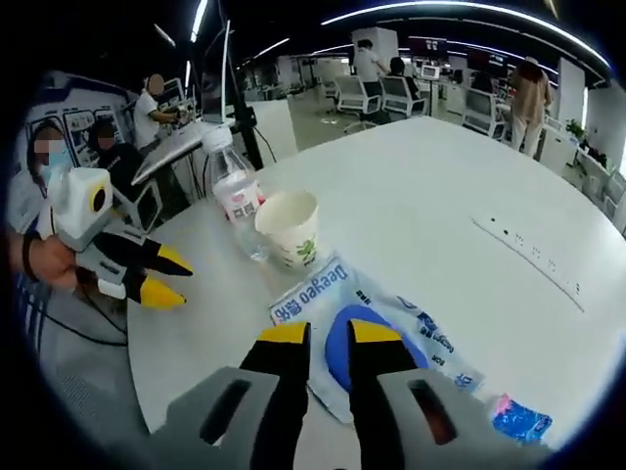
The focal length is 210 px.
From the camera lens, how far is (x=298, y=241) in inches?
8.09

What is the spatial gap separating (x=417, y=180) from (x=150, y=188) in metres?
1.669

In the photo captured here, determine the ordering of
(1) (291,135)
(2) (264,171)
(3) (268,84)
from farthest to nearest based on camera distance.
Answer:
(3) (268,84)
(1) (291,135)
(2) (264,171)

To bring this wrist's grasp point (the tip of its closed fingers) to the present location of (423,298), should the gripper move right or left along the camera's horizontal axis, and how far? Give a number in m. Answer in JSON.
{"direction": "right", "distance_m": 0.099}

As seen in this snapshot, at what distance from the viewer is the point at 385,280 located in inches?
8.88

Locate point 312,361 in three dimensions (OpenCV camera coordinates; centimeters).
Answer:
(-1.0, 12.3, 16.1)

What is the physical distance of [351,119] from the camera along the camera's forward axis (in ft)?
10.846

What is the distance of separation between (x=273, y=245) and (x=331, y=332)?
0.342 feet

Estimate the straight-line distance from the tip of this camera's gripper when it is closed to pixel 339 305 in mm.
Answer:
78

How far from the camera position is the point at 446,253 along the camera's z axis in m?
0.238

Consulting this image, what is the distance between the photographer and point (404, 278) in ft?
0.730

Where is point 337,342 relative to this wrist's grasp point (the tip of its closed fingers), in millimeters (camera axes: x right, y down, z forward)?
(2, 50, 43)

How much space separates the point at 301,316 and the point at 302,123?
386.4 cm

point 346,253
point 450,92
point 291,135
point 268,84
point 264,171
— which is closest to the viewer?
point 346,253

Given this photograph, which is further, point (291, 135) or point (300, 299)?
point (291, 135)

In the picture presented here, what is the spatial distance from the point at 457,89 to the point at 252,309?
559.4 cm

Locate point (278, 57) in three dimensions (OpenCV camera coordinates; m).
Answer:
(-1.168, -4.453, 3.957)

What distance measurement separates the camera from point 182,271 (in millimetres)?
189

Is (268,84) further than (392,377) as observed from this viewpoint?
Yes

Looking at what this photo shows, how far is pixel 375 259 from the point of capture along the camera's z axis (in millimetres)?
249

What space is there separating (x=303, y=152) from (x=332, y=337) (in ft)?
1.560

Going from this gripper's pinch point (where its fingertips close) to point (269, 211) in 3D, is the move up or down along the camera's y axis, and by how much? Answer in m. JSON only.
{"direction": "up", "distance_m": 0.074}

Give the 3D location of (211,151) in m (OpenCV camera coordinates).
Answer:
(-0.109, -0.075, 0.172)

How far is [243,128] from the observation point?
0.501m

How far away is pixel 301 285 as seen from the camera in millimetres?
209

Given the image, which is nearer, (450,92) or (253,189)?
(253,189)

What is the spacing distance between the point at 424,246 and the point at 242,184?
9.29 inches
